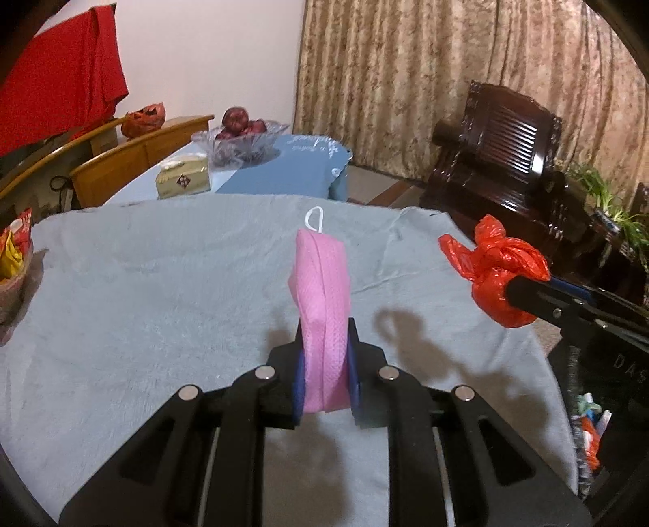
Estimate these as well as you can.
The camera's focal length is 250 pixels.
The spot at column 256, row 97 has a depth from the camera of 167.0 cm.
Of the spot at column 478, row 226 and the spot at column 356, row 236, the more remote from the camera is the spot at column 356, row 236.
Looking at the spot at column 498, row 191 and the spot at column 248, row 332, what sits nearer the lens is the spot at column 248, row 332.
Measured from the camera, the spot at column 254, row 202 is 40.4 cm away.
